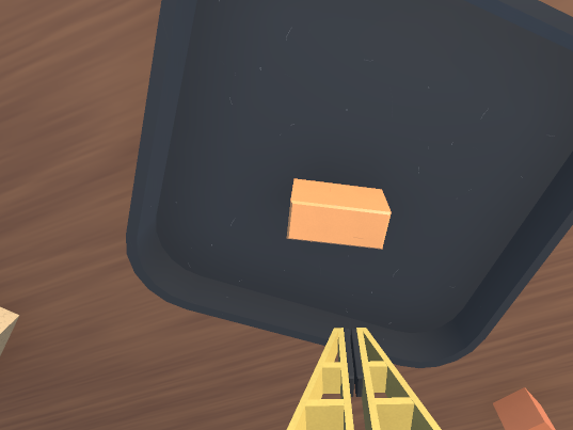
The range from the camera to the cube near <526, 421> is 11 inches.
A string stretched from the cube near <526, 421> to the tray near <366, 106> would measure 11 inches.
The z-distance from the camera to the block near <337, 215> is 8 inches.
